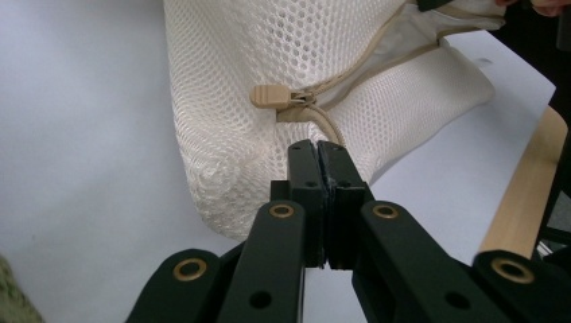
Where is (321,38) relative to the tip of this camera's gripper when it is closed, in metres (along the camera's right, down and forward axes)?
(0.008, -0.065, 0.037)

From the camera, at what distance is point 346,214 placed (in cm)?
8.3

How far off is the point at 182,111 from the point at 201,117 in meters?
0.014

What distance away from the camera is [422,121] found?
0.780ft

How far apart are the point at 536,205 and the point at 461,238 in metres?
0.143

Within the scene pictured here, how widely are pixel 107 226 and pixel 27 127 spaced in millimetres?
70

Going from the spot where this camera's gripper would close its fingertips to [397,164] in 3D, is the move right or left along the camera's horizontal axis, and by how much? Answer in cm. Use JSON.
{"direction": "right", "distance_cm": 7.7}

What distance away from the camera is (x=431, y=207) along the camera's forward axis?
21.8 cm

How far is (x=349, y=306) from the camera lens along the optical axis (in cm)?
16.5

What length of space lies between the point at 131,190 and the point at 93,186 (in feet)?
0.059

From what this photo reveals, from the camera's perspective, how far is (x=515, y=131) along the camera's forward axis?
11.91 inches

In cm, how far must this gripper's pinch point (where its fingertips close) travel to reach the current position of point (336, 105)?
9.4

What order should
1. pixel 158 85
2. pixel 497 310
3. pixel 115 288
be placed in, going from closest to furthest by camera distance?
pixel 497 310 < pixel 115 288 < pixel 158 85

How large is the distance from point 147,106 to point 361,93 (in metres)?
0.141

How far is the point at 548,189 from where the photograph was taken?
0.306 metres

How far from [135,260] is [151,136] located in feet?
0.231

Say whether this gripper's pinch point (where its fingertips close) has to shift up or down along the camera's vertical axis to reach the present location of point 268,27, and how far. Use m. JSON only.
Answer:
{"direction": "up", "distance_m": 0.066}

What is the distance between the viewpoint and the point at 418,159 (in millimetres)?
237

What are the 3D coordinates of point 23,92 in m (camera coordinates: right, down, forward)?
(-0.144, -0.038, 0.160)

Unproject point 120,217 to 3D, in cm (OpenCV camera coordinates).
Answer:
(-8.4, 2.8, 14.7)

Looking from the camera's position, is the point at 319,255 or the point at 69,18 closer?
the point at 319,255

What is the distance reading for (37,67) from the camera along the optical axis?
16.9cm

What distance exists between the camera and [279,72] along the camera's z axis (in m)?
0.140

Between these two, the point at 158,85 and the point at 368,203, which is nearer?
the point at 368,203

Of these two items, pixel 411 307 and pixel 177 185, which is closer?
pixel 411 307

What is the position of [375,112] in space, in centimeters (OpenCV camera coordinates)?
(6.3, -3.5, 20.5)

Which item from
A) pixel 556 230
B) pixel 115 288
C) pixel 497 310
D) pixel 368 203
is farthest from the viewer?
pixel 556 230
